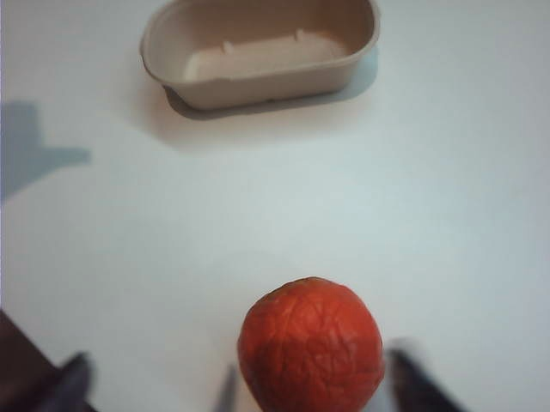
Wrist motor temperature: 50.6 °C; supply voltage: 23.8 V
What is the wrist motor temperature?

The wrist motor temperature is 50.6 °C.

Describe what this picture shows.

A wrinkled, round red object sits near the blurry gripper at the bottom of the view, with a beige oval container at the top, both on a white surface.

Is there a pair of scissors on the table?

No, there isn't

Give me the fingertip distance to the orange at (311, 343). (Unit: centimetres)

roughly 8.5 centimetres

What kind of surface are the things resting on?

A plain white tabletop

